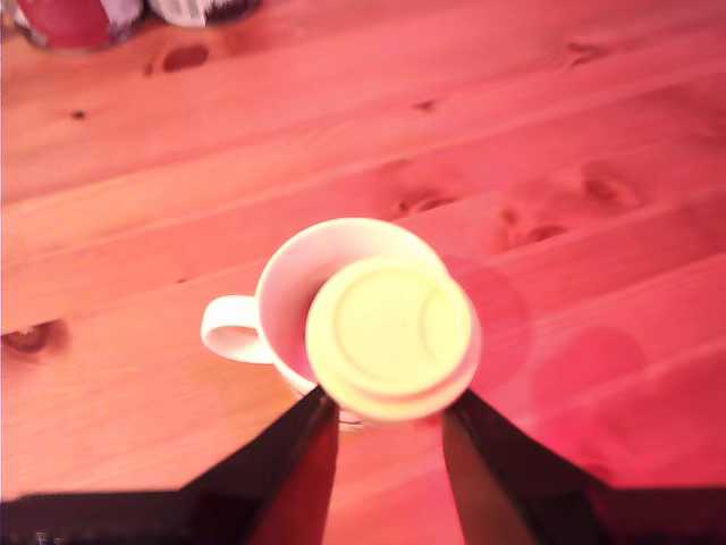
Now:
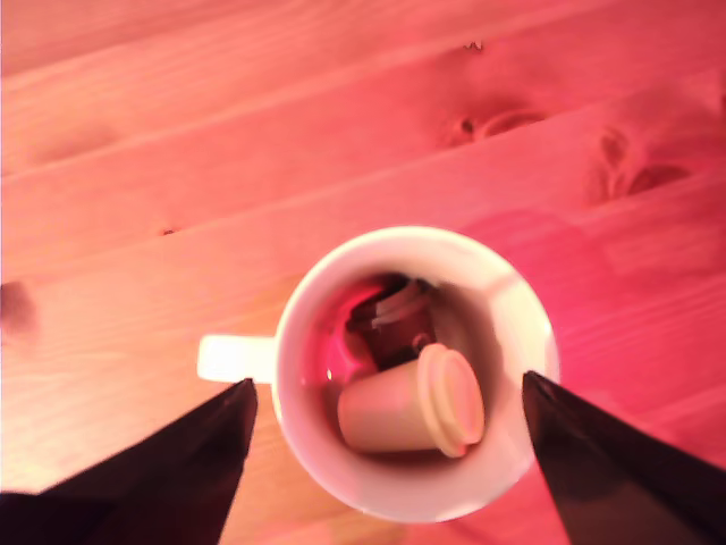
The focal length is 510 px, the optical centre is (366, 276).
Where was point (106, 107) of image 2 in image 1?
[145, 203]
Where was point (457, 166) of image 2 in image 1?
hidden
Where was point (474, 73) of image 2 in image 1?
[406, 175]
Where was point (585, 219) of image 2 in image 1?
[496, 261]
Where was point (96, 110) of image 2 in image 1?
[138, 205]
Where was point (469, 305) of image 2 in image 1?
hidden
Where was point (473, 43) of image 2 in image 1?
[404, 159]
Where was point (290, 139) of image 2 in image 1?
[277, 218]
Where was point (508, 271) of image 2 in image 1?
[415, 240]
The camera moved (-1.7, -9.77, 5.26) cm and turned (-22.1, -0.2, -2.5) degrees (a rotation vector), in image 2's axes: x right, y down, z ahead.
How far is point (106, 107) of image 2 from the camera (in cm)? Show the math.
Match in image 1: (145, 203)
Lens distortion: small
Without the rotation = (145, 203) rotated by (22.1, 0.2, 2.5) degrees = (123, -33)
Parallax in y = -33 − 107 = -140 px
Pixels from centre = -33 − 276 = -309 px
Depth = (focal length × move down − pixels from centre × move ahead) ÷ parallax = (510 × (-9.77) − (-309) × 5.26) ÷ (-140) = (-4982.7 − (-1625.34)) ÷ (-140) = -3357.36 ÷ (-140) = 24.0 cm
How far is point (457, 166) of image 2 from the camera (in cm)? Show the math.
Match in image 1: hidden, so can't triangulate
Depth by eye ≈ 23.9 cm
